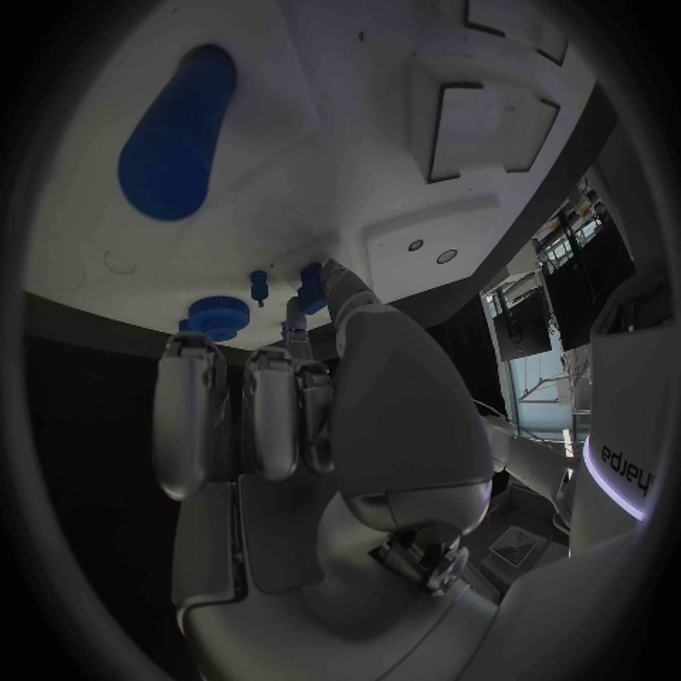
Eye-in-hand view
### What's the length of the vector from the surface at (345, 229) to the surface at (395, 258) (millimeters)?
Roughly 57mm.

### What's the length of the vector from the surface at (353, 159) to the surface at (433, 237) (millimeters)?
Roughly 90mm.

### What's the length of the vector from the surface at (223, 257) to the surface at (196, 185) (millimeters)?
Roughly 104mm.

